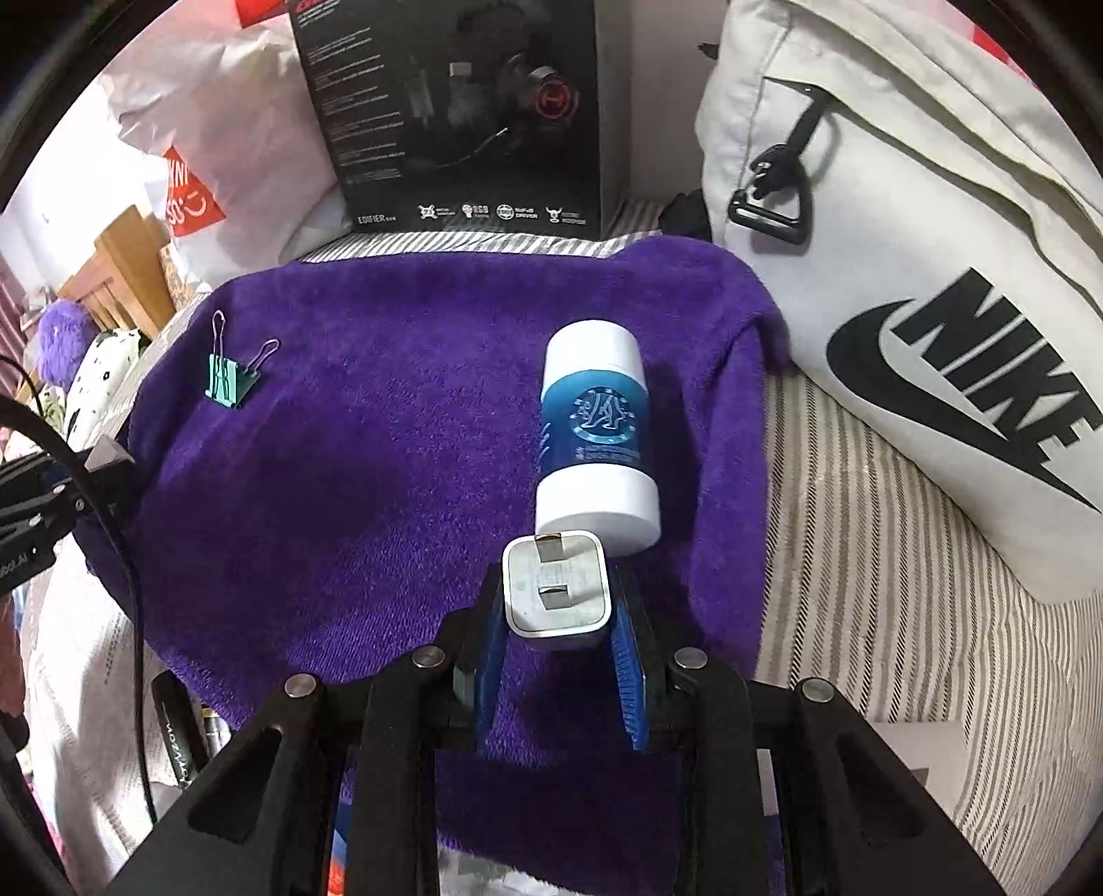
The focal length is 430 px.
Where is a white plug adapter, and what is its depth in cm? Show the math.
Location: (553, 577)
Edges: (505, 598), (609, 585)
Apparent size = sqrt((609 - 505)**2 + (598 - 585)**2) = 105 px
Real size ~ 2.7 cm
Depth = focal length * real size / apparent size = 430 * 2.7 / 105 = 11.1 cm
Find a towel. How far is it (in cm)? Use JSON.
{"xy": [311, 527], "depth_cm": 14.7}
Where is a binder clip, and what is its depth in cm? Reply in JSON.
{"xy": [231, 380], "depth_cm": 18.0}
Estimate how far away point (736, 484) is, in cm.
11.5
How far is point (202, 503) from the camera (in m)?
0.156
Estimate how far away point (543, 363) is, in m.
0.180
